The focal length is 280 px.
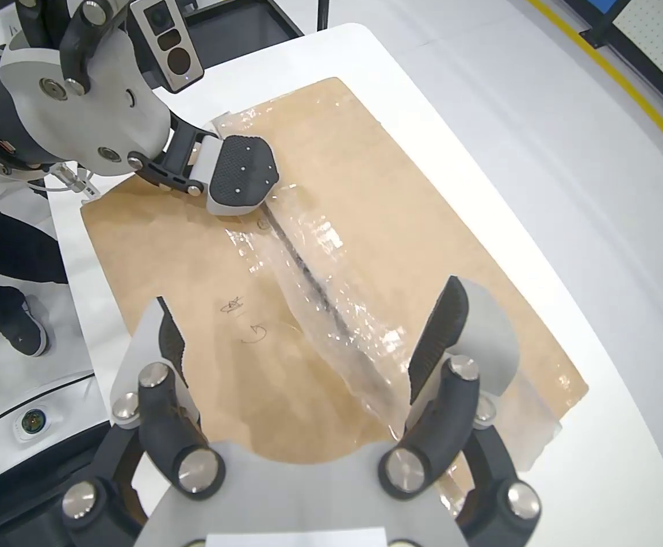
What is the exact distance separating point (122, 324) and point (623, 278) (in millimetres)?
1632

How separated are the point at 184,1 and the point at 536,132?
5.314 ft

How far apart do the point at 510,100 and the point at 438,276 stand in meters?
1.55

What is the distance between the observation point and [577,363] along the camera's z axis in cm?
35.7

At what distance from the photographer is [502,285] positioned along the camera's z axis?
0.669ft

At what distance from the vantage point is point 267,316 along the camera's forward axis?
0.18 metres

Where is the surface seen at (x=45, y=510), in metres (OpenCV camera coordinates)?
(-0.525, 0.438, 0.440)

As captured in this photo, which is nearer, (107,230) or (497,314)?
(497,314)

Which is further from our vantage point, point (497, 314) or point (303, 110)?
point (303, 110)

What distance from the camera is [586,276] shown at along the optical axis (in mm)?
1088

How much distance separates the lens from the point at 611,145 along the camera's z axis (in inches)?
50.61

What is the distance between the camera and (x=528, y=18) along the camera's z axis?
1.46m

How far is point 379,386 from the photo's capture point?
0.17m

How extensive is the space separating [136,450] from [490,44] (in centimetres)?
198.4

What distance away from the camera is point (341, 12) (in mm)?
1282

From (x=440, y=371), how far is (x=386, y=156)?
0.19 meters

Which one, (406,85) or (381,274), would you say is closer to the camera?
(381,274)

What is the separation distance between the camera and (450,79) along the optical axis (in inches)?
49.72

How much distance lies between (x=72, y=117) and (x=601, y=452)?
1.917 feet

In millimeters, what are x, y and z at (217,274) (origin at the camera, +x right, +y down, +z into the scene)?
(-79, 2, 187)

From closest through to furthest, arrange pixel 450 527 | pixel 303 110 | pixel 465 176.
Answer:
1. pixel 450 527
2. pixel 303 110
3. pixel 465 176

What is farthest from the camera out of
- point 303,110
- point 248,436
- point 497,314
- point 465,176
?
point 465,176

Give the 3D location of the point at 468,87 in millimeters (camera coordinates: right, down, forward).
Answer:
(636, -856, 1262)
